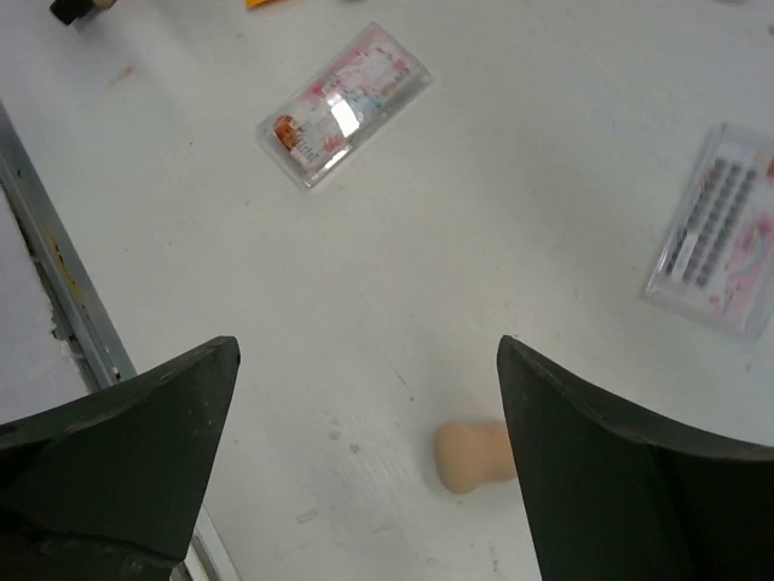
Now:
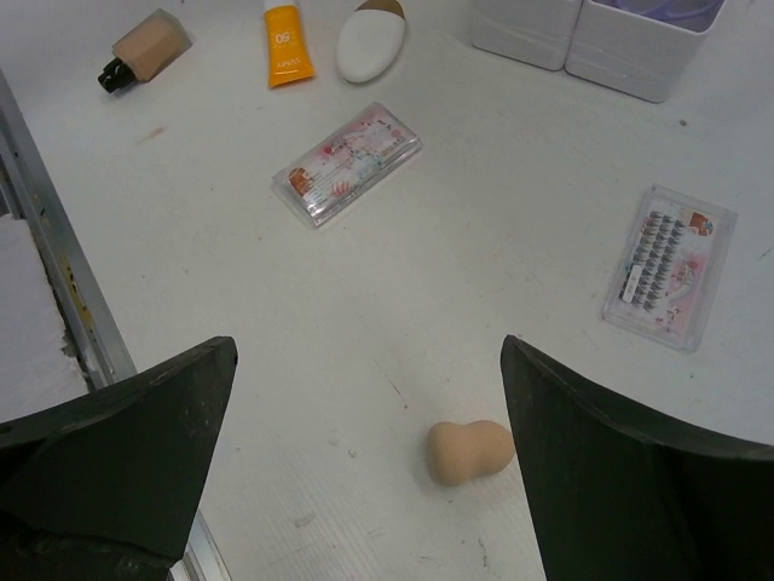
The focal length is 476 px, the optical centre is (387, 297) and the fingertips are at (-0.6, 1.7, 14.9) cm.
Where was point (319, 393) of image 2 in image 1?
[319, 383]
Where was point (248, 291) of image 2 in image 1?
[238, 266]
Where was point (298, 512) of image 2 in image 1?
[300, 508]
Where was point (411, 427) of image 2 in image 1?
[418, 422]
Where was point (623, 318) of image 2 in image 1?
[669, 298]
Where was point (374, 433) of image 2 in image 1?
[378, 428]
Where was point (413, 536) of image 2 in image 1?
[419, 537]
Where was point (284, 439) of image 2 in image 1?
[283, 432]
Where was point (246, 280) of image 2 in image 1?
[235, 253]
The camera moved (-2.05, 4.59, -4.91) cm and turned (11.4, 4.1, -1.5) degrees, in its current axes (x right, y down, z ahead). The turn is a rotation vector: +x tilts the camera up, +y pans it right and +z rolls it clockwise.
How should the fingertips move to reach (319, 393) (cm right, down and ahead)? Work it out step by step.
Same point in image 1: (319, 383)
Lens distortion: small
With the camera's turn undone = (319, 383) rotated by (-11.4, -4.1, 1.5) degrees = (275, 485)
Disparity in y = 485 - 393 = 92 px
Pixels from centre = 485 - 297 = 188 px
Depth = (focal length · move down - pixels from centre · move ahead) / disparity = (476 · 4.59 - 188 · (-4.91)) / 92 = (2184.84 - (-923.08)) / 92 = 3107.92 / 92 = 33.8 cm
Right of the camera = (x - centre x) · depth / focal length = (319 - 387) · 33.8 / 476 = -4.8 cm
Down from the camera = (y - centre y) · depth / focal length = (393 - 297) · 33.8 / 476 = 6.8 cm
Offset = (right, down, depth) - fingertips = (-4.8, 6.8, 33.8) - (-0.6, 1.7, 14.9) = (-4.2, 5.1, 18.9) cm
Would the fingertips close on that exact spot? no
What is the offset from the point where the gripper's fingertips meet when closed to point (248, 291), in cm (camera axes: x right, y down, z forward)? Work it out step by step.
Same point in image 1: (238, 266)
Lens distortion: small
With the camera's turn undone = (238, 266) rotated by (-11.4, -4.1, 1.5) degrees = (198, 357)
Disparity in y = 357 - 291 = 66 px
Pixels from centre = 357 - 297 = 60 px
Depth = (focal length · move down - pixels from centre · move ahead) / disparity = (476 · 4.59 - 60 · (-4.91)) / 66 = (2184.84 - (-294.6)) / 66 = 2479.44 / 66 = 37.6 cm
Right of the camera = (x - centre x) · depth / focal length = (248 - 387) · 37.6 / 476 = -11.0 cm
Down from the camera = (y - centre y) · depth / focal length = (291 - 297) · 37.6 / 476 = -0.5 cm
Offset = (right, down, depth) - fingertips = (-11.0, -0.5, 37.6) - (-0.6, 1.7, 14.9) = (-10.4, -2.2, 22.7) cm
Would the fingertips close on that exact spot? no
